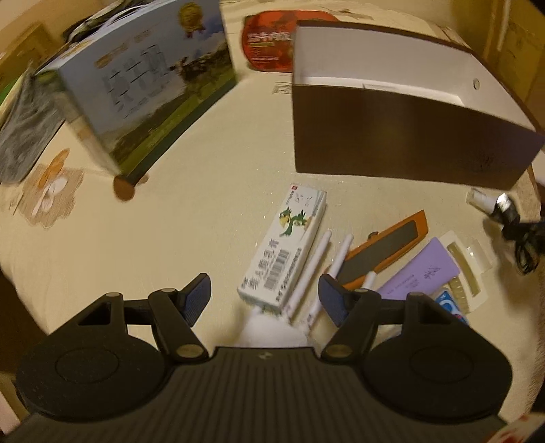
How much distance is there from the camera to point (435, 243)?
0.673 ft

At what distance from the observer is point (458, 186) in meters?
0.262

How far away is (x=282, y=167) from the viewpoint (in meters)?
0.307

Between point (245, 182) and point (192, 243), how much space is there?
9.5 centimetres

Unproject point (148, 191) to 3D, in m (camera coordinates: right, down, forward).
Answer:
(-0.156, -0.035, 0.315)

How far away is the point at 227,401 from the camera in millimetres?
43

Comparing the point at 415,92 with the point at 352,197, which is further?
the point at 415,92

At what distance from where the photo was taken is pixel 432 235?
0.775 ft

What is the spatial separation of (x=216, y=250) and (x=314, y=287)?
0.106 meters

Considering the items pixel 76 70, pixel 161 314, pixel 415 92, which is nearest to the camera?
pixel 161 314

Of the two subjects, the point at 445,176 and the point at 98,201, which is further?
the point at 98,201

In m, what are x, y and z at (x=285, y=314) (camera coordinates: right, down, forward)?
(0.016, 0.078, 0.192)

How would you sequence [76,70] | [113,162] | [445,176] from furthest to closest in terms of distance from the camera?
1. [113,162]
2. [445,176]
3. [76,70]

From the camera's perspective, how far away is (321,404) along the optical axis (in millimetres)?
42

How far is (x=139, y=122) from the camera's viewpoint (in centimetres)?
28.8

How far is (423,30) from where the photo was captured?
0.575m

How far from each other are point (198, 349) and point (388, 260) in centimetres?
20.4

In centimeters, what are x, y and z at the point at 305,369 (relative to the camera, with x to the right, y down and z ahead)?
(1.0, 3.7, 5.4)

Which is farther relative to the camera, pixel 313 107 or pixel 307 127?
pixel 307 127

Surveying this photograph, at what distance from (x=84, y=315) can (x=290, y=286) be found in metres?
0.155

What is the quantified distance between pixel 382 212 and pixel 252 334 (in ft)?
0.607

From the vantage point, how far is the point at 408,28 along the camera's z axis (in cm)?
58.1

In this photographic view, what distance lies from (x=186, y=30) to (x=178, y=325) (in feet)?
1.202
